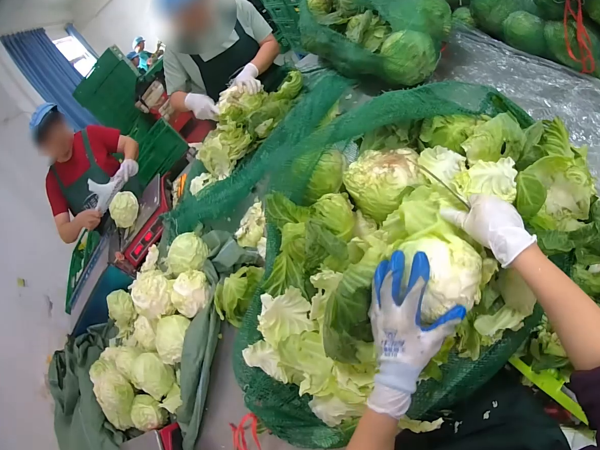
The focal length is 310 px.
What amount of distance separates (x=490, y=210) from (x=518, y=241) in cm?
6.0

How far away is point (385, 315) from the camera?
0.37 metres

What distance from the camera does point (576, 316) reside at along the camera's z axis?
0.24 metres

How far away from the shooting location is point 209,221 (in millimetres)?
984

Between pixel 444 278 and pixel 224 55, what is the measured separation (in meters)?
1.17

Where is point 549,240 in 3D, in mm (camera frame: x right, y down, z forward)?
(321, 23, 314)

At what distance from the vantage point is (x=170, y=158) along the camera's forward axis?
2.22 metres

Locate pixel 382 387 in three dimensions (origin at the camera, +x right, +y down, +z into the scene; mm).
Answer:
(91, 209, 353)

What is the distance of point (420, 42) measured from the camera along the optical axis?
2.095ft

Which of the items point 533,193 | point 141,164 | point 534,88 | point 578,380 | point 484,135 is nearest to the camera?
point 578,380

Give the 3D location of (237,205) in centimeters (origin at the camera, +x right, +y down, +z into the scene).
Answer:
(-19.5, -5.6, 95.5)

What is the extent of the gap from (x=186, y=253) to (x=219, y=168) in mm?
374

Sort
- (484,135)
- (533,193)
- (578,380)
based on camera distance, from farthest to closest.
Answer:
1. (484,135)
2. (533,193)
3. (578,380)

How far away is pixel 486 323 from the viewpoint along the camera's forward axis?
387 millimetres

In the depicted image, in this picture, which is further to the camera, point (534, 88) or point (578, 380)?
point (534, 88)

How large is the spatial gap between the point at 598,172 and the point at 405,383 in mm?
540

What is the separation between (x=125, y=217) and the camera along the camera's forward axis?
1.14 meters

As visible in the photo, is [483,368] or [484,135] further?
[484,135]

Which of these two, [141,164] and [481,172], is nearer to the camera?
[481,172]

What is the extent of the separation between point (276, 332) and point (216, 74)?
1.02 meters

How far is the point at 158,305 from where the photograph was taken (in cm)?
75.0

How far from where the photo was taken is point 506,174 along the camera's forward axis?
420 millimetres

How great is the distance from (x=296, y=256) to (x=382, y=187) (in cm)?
22.7
